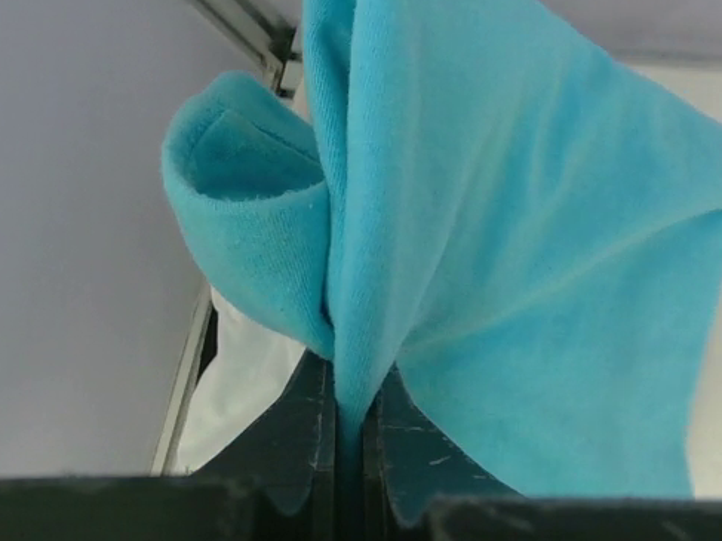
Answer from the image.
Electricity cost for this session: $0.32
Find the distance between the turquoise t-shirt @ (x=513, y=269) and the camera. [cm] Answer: 17.2 cm
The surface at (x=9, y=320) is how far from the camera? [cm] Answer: 37.3 cm
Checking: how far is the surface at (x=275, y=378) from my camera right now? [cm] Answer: 33.6 cm
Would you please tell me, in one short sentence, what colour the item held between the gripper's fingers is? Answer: The item held by the gripper is turquoise.
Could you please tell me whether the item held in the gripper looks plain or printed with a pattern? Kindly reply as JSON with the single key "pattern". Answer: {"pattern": "plain"}
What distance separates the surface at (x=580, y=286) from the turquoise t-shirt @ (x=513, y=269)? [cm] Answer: 4.5 cm
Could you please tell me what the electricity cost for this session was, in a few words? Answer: $0.32
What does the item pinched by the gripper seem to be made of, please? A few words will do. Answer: Soft fabric
